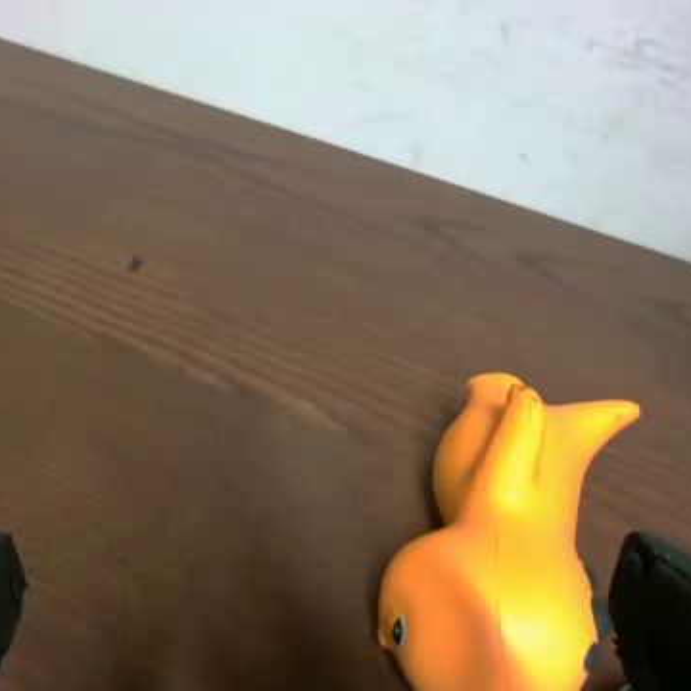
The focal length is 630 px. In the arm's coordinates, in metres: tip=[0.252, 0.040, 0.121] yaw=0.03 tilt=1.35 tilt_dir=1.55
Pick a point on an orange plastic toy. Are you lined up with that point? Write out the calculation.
Orange plastic toy: pixel (486, 624)
Going straight down, the gripper lands: below the image
Error right in the image ≈ 0.073 m
Error up in the image ≈ 0.038 m
Image right, in the arm's axes = (cos(yaw), sin(yaw)) = (cos(0.03), sin(0.03)) = (1.000, 0.030)
Image up, in the arm's axes = (-sin(yaw), cos(yaw)) = (-0.030, 1.000)
Move = error right × image right + error up × image up = 0.073 × (1.000, 0.030) + 0.038 × (-0.030, 1.000) = (0.072, 0.040) m
Goal = tip + move = (0.252, 0.040) + (0.072, 0.040) = (0.324, 0.080) m
Length of the move = √(0.072² + 0.040²) = 0.082 m
Lined up (within 0.02 m)? 0.082 ≥ 0.02, so no
